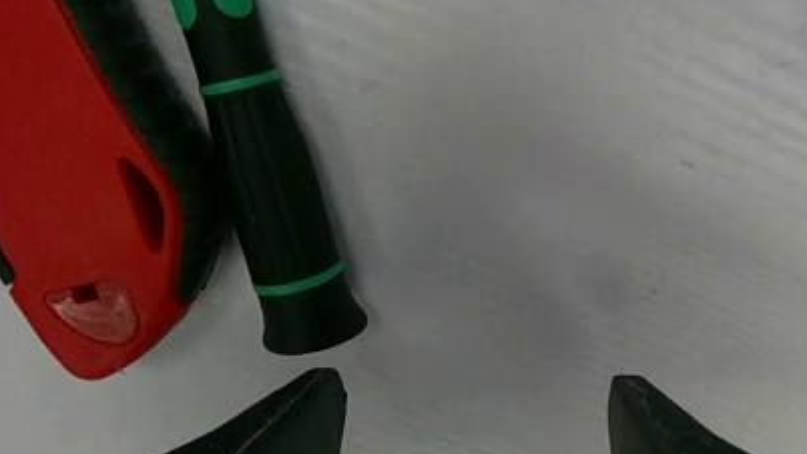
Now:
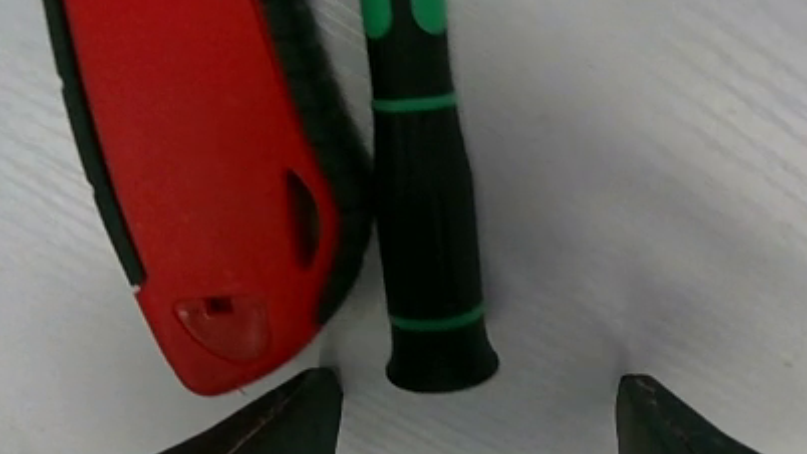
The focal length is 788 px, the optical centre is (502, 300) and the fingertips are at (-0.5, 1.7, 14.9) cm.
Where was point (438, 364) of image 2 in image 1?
[304, 325]
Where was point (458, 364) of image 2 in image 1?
[323, 322]
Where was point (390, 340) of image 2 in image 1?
[261, 310]
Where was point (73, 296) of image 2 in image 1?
out of view
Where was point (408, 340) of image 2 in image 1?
[273, 306]
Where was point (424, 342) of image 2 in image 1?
[288, 305]
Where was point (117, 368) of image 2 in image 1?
[28, 369]
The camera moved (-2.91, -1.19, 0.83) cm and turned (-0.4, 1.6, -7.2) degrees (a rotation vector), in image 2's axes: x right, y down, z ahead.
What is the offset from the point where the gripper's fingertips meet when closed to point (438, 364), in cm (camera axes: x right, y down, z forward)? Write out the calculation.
Match in image 1: (304, 325)
Lens distortion: small
With the camera's turn undone = (304, 325) rotated by (0.4, -1.6, 7.2) degrees = (279, 293)
Shift in x = 279 − 438 = -159 px
Pixels from centre = 279 − 502 = -223 px
Depth = (focal length × move right − pixels from centre × move ahead) ÷ shift = (788 × (-2.91) − (-223) × 0.83) ÷ (-159) = (-2293.08 − (-185.09)) ÷ (-159) = -2107.99 ÷ (-159) = 13.3 cm
Right of the camera = (x − centre x) × depth ÷ focal length = (438 − 502) × 13.3 ÷ 788 = -1.1 cm
Down from the camera = (y − centre y) × depth ÷ focal length = (364 − 300) × 13.3 ÷ 788 = 1.1 cm
Offset = (right, down, depth) − fingertips = (-1.1, 1.1, 13.3) − (-0.5, 1.7, 14.9) = (-0.6, -0.6, -1.6) cm
Between the fingers? maybe
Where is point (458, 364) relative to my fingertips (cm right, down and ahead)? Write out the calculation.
Match in image 1: (323, 322)
Lens distortion: small
With the camera's turn undone = (323, 322) rotated by (0.4, -1.6, 7.2) degrees = (299, 292)
Shift in x = 299 − 458 = -159 px
Pixels from centre = 299 − 502 = -203 px
Depth = (focal length × move right − pixels from centre × move ahead) ÷ shift = (788 × (-2.91) − (-203) × 0.83) ÷ (-159) = (-2293.08 − (-168.49)) ÷ (-159) = -2124.59 ÷ (-159) = 13.4 cm
Right of the camera = (x − centre x) × depth ÷ focal length = (458 − 502) × 13.4 ÷ 788 = -0.7 cm
Down from the camera = (y − centre y) × depth ÷ focal length = (364 − 300) × 13.4 ÷ 788 = 1.1 cm
Offset = (right, down, depth) − fingertips = (-0.7, 1.1, 13.4) − (-0.5, 1.7, 14.9) = (-0.2, -0.6, -1.5) cm
Between the fingers? maybe
